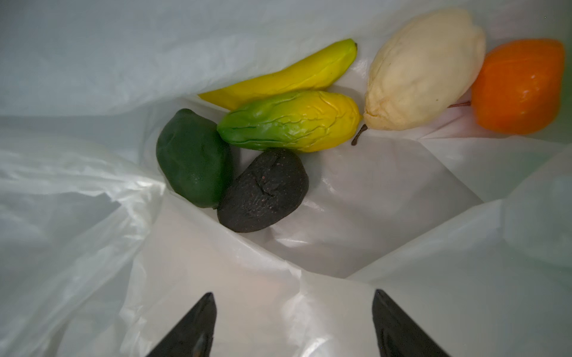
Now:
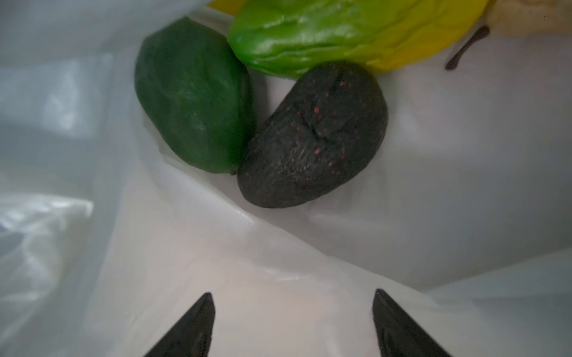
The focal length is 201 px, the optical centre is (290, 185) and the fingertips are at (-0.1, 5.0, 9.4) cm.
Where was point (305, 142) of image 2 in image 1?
[256, 194]
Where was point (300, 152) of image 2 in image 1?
[254, 199]
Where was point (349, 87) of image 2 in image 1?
[281, 166]
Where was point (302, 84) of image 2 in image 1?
[256, 161]
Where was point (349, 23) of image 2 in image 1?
[283, 132]
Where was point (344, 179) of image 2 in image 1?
[281, 216]
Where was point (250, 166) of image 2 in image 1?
[225, 205]
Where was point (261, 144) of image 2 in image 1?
[232, 193]
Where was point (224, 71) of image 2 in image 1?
[213, 149]
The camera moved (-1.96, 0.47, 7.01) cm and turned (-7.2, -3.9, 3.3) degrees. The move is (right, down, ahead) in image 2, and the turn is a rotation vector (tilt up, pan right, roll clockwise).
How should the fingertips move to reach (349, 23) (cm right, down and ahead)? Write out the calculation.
In image 1: (283, 132)
Lens distortion: small
With the camera's turn undone = (283, 132) rotated by (7.2, 3.9, -3.3) degrees = (293, 104)
Shift in y = 104 - 23 = 81 px
Pixels from centre = 104 - 185 = -81 px
Depth = (focal length * move down - pixels from centre * move ahead) / shift = (201 * 0.47 - (-81) * 7.01) / 81 = (94.47 - (-567.81)) / 81 = 662.28 / 81 = 8.2 cm
Right of the camera: about 2.4 cm
Down from the camera: about -6.2 cm
Offset = (right, down, depth) - fingertips = (2.4, -6.2, 8.2) - (-0.1, 5.0, 9.4) = (2.5, -11.2, -1.2) cm
Between the fingers? no
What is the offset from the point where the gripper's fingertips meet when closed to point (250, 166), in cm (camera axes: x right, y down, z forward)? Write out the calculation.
In image 1: (225, 205)
Lens distortion: small, but non-square pixels can throw off triangulation
Depth: about 11.3 cm
Right of the camera = (x - centre x) * depth / focal length = (250 - 290) * 11.3 / 201 = -2.2 cm
Down from the camera = (y - centre y) * depth / focal length = (166 - 185) * 11.3 / 201 = -1.1 cm
Offset = (right, down, depth) - fingertips = (-2.2, -1.1, 11.3) - (-0.1, 5.0, 9.4) = (-2.1, -6.1, 1.9) cm
Between the fingers? no
